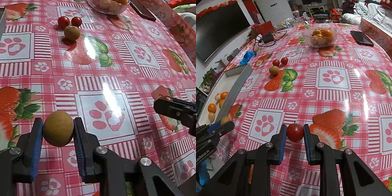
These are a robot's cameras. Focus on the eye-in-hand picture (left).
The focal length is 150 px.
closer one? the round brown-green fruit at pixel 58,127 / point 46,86 Looks like the round brown-green fruit at pixel 58,127.
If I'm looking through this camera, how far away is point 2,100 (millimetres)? Approximately 145 millimetres.
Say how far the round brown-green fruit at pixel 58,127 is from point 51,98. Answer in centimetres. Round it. Just about 8 centimetres.
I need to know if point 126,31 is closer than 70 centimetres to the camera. yes
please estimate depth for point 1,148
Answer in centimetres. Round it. Roughly 12 centimetres.
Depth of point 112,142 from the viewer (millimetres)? It's about 172 millimetres away.
